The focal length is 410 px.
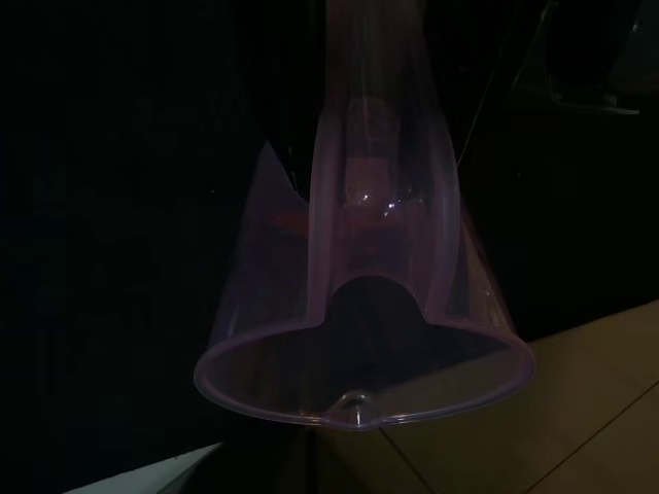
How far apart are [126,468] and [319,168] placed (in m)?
0.78

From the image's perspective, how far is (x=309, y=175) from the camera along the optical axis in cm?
7.0

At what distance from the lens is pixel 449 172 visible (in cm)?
7.0

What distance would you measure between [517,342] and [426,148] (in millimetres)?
44

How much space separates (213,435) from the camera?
67.3 cm

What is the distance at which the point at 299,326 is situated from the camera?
0.254ft

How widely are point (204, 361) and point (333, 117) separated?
0.06 metres

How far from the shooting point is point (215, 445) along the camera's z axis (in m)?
0.68

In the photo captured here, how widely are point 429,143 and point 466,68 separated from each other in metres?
0.01

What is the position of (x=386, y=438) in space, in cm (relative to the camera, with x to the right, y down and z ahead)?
(9.8, 32.6, 71.5)

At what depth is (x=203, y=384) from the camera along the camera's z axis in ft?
0.32

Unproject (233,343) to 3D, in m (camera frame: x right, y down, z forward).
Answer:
(-0.020, 0.018, 0.083)

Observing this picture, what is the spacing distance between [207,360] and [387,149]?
0.196 ft

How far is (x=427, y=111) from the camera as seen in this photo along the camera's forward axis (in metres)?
0.07

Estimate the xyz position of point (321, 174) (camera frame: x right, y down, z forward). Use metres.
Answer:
(-0.001, -0.013, 0.069)

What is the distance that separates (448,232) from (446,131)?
0.68 inches

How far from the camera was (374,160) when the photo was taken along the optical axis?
0.248ft

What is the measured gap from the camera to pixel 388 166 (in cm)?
7.5
